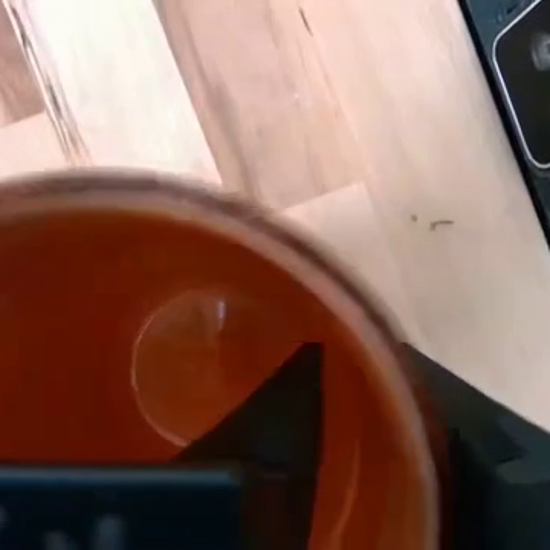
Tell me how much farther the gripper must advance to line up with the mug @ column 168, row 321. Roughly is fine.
40 millimeters
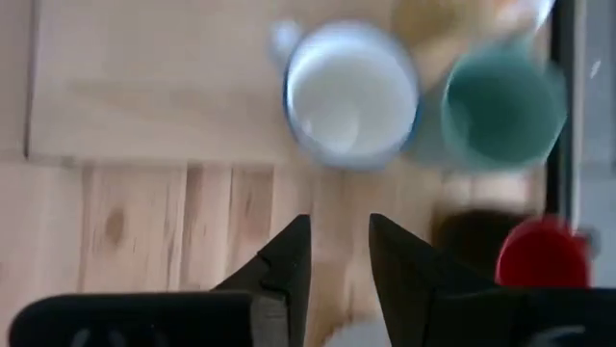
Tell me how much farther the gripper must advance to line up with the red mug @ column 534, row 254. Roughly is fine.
144 millimeters
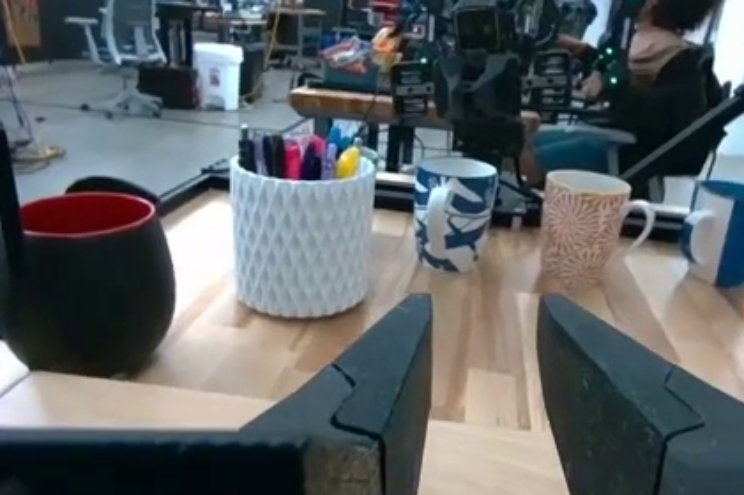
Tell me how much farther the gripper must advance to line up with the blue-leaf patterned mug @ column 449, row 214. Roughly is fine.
425 millimeters
